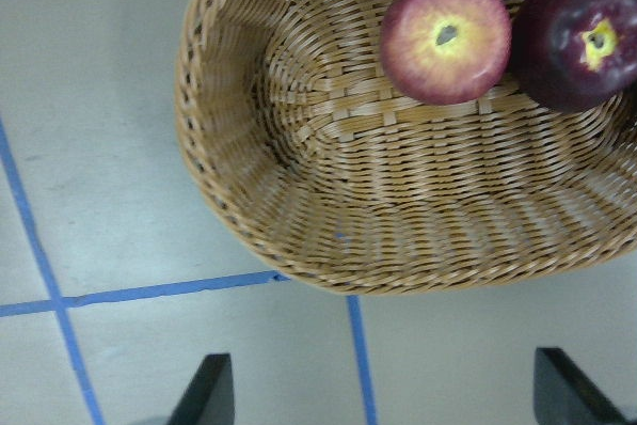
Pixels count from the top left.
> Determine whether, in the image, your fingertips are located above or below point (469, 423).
above
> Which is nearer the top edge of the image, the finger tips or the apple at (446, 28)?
the apple at (446, 28)
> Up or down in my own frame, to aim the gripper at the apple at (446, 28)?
up
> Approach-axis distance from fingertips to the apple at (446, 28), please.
11.9 centimetres
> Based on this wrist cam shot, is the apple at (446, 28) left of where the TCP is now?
no
